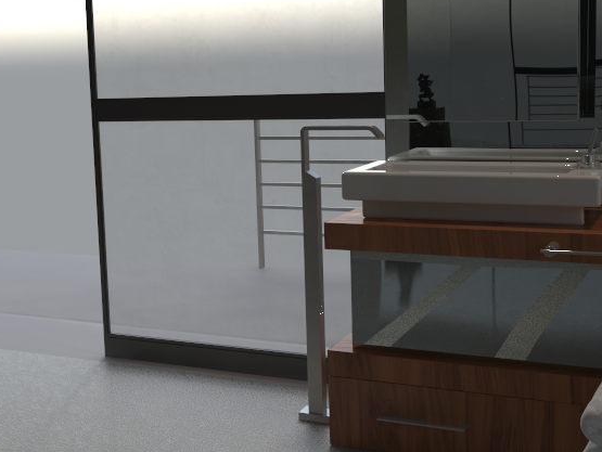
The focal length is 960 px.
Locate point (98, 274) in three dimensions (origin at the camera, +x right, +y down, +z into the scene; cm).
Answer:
(-120, 29, 564)

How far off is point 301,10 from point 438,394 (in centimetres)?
364

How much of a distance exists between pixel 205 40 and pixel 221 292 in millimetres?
3876

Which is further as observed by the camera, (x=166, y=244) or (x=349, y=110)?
(x=166, y=244)

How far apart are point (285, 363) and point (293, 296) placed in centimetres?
561

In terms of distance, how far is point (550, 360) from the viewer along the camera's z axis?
9.20ft

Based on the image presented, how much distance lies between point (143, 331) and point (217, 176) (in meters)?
3.24

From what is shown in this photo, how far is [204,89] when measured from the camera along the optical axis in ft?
20.8

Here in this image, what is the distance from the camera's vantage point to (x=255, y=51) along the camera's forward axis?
616 centimetres

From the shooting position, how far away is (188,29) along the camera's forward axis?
20.7ft

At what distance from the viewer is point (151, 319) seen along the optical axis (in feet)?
30.3

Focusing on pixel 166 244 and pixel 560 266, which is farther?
pixel 166 244

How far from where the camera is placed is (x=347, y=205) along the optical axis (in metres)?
5.93

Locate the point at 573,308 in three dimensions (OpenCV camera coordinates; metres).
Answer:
(0.75, 0.23, 2.75)

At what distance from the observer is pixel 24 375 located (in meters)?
3.79

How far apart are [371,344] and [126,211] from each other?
389cm

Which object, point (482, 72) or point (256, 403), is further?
point (256, 403)

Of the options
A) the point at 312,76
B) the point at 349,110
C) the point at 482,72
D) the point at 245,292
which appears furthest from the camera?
the point at 245,292

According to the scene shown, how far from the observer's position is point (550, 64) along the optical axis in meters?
3.05

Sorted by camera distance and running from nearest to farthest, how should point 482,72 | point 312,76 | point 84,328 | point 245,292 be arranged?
1. point 482,72
2. point 84,328
3. point 312,76
4. point 245,292

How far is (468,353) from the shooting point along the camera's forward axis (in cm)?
289

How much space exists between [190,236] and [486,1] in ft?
12.1

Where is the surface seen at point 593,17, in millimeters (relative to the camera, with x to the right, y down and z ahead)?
(955, -683, 3201)
